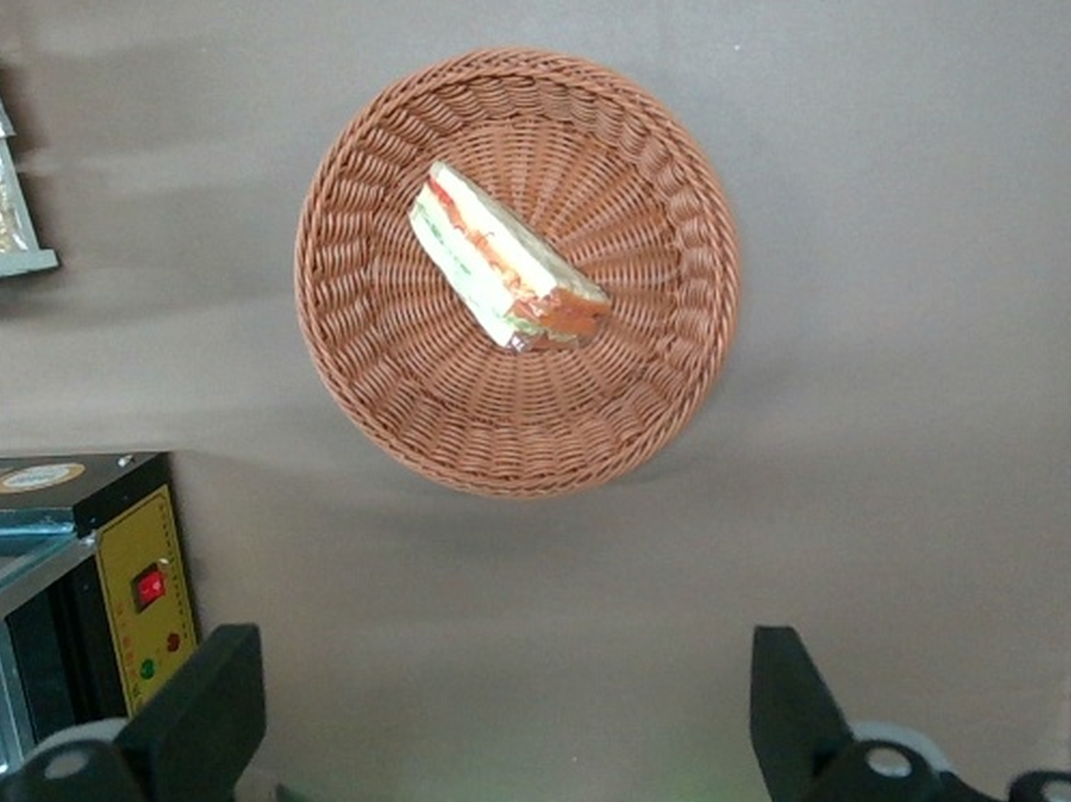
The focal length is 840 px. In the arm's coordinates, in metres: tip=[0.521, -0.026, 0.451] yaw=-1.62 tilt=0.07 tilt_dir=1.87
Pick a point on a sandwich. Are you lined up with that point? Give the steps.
Sandwich: at (504, 267)
Going straight down, the gripper lands at: (594, 327)
Error right in the picture ≈ -0.049 m
Error up in the picture ≈ 0.051 m
Picture right, in the arm's axes = (cos(yaw), sin(yaw)) = (cos(-1.62), sin(-1.62)) = (-0.049, -0.999)
Picture up, in the arm's axes = (-sin(yaw), cos(yaw)) = (0.999, -0.049)
Move = error right × picture right + error up × picture up = -0.049 × (-0.049, -0.999) + 0.051 × (0.999, -0.049) = (0.053, 0.046) m
Goal = tip + move = (0.521, -0.026) + (0.053, 0.046) = (0.574, 0.020) m
Length of the move = √(0.053² + 0.046²) = 0.070 m
Lined up (within 0.02 m)? 0.070 ≥ 0.02, so no
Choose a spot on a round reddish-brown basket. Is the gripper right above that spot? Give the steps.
Round reddish-brown basket: at (375, 383)
Going straight down, the gripper lands at: (594, 327)
Error right in the picture ≈ -0.152 m
Error up in the picture ≈ -0.035 m
Picture right, in the arm's axes = (cos(yaw), sin(yaw)) = (cos(-1.62), sin(-1.62)) = (-0.049, -0.999)
Picture up, in the arm's axes = (-sin(yaw), cos(yaw)) = (0.999, -0.049)
Move = error right × picture right + error up × picture up = -0.152 × (-0.049, -0.999) + (-0.035) × (0.999, -0.049) = (-0.028, 0.154) m
Goal = tip + move = (0.521, -0.026) + (-0.028, 0.154) = (0.493, 0.128) m
Length of the move = √((-0.028)² + 0.154²) = 0.157 m
Lined up (within 0.02 m)? 0.157 ≥ 0.02, so no
